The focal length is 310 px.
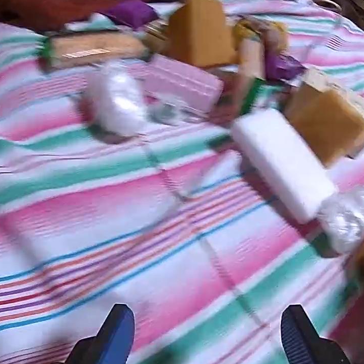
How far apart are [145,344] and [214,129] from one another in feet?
0.619

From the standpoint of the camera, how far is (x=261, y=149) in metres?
0.238

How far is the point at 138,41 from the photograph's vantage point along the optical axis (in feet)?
1.024

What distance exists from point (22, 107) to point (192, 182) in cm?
16.3

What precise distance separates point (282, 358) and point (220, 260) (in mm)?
77

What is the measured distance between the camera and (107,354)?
8.1 cm

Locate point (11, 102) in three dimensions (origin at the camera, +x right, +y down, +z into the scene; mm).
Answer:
(-152, -75, 244)

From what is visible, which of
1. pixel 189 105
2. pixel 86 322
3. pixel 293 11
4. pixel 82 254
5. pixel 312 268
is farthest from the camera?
pixel 293 11

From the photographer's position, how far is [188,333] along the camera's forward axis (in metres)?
0.166

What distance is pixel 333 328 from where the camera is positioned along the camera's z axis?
0.186m

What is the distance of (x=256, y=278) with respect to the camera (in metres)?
0.196

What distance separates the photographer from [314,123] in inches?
10.36

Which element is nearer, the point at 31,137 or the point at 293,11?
the point at 31,137

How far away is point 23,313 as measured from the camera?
0.504 ft

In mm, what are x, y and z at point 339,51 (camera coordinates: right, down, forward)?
(288, -260, 503)

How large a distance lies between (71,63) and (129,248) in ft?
0.637

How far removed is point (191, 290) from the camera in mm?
182

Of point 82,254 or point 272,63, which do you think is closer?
point 82,254

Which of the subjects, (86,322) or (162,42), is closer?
(86,322)

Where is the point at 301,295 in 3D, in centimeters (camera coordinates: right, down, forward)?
(8.4, 7.8, 19.7)

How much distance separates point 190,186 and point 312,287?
117 millimetres

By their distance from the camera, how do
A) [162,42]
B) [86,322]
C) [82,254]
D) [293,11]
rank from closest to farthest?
[86,322], [82,254], [162,42], [293,11]

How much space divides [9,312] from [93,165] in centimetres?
11.4
